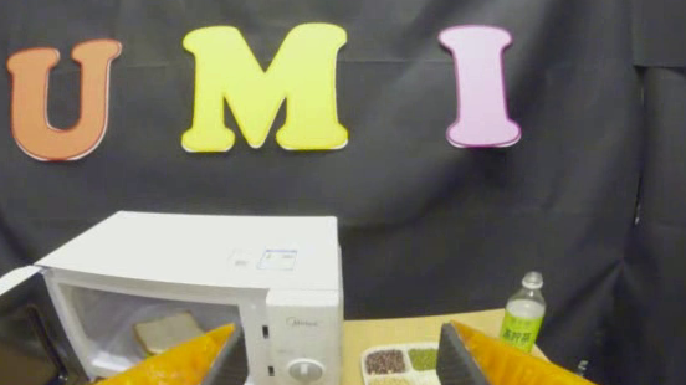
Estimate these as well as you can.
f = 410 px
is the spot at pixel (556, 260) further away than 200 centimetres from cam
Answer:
No
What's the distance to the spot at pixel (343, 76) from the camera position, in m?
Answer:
Around 0.799 metres
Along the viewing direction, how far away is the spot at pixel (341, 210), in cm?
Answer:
Around 85.0 centimetres
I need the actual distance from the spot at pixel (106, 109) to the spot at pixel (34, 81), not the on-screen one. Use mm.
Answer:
Around 233 millimetres
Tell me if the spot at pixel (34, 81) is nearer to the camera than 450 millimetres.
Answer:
No
